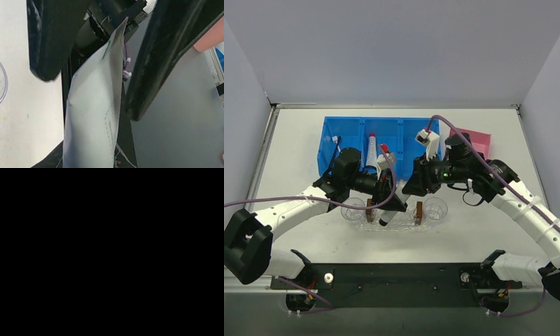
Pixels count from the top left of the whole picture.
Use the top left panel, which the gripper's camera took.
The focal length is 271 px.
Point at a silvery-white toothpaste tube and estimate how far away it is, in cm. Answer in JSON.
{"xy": [91, 118], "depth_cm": 7.9}
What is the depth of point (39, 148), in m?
0.368
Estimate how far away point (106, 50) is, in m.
0.087
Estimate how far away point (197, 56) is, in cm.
80.1
